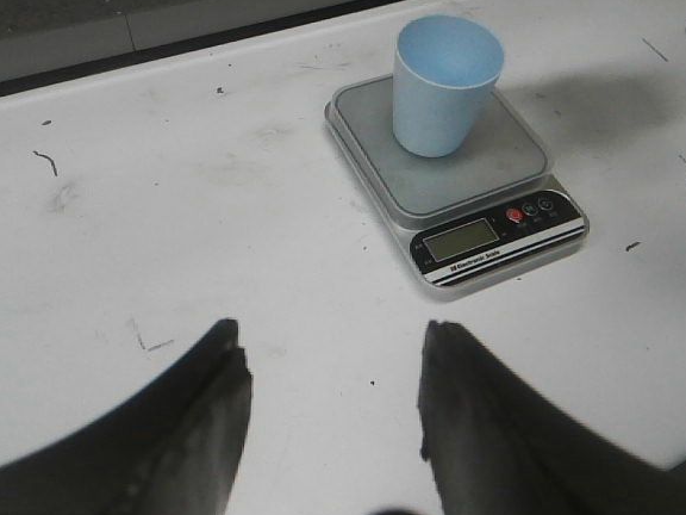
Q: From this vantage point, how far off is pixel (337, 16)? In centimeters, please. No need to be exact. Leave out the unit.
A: 60
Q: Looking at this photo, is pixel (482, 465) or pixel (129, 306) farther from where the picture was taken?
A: pixel (129, 306)
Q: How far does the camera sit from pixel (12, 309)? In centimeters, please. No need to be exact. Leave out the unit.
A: 40
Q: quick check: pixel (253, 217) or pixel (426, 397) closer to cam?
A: pixel (426, 397)
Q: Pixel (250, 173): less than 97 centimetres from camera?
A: Yes.
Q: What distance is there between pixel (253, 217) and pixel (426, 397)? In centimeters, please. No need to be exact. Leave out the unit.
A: 35
